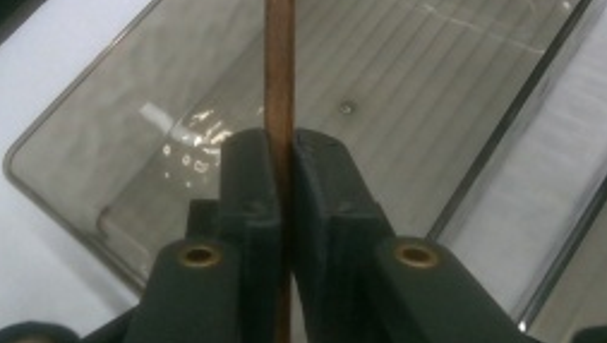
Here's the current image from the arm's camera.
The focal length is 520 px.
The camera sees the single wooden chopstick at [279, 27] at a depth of 3.5 inches.
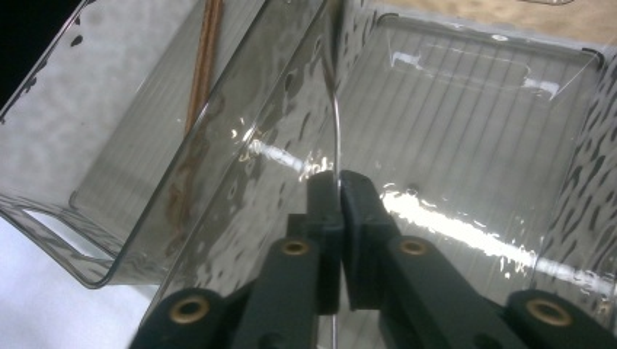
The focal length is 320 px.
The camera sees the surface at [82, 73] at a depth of 9.7 inches.
